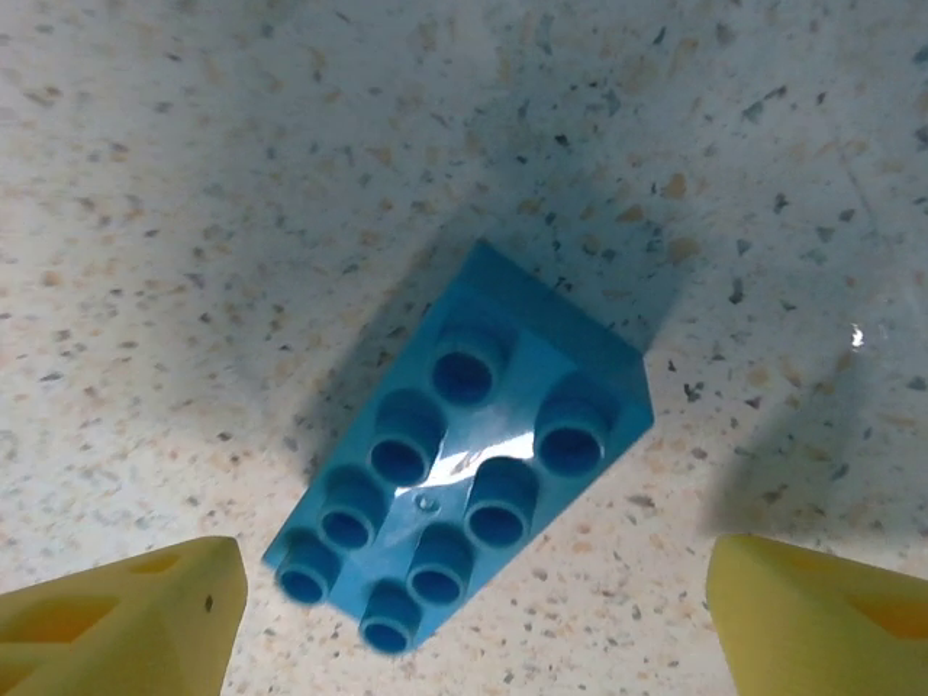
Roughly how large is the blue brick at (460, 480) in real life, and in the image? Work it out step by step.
True size ~ 6.1 cm
Edges: (360, 624), (579, 312)
Size in the image = sqrt((579 - 360)**2 + (624 - 312)**2) = 381 px
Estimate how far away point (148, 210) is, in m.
0.093
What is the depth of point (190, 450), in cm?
11.5
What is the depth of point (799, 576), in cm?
7.4
